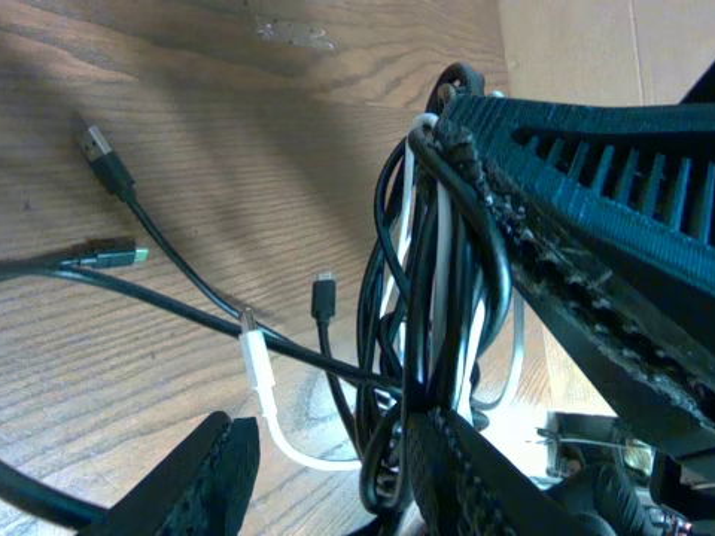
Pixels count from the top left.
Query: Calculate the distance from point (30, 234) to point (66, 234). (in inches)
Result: 0.6 inches
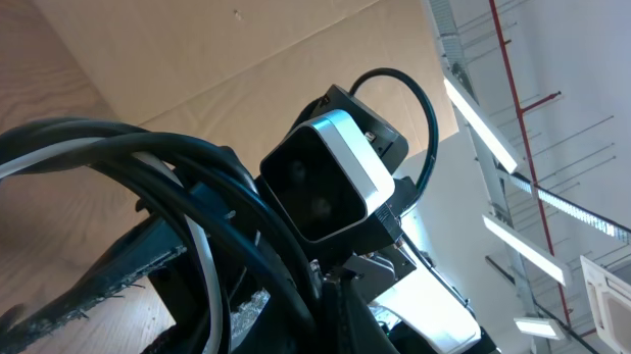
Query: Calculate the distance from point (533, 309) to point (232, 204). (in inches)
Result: 226.0 inches
